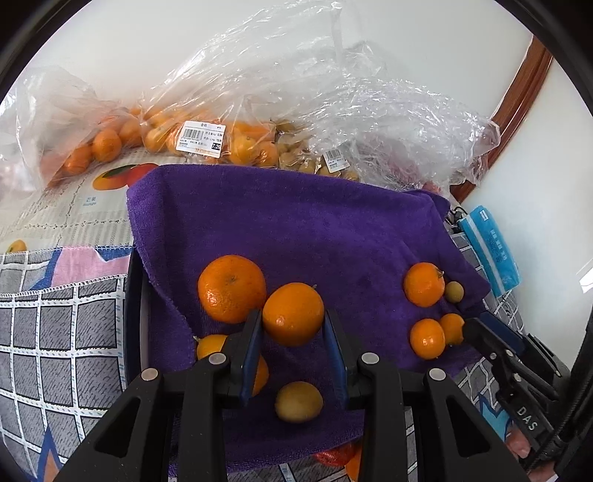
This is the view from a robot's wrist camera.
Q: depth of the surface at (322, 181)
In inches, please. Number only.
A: 8.2
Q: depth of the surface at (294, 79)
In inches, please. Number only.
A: 8.3
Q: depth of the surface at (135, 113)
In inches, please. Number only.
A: 7.5
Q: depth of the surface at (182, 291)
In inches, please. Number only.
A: 5.3
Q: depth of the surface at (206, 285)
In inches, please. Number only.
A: 4.7
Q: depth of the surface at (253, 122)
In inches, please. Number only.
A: 8.6
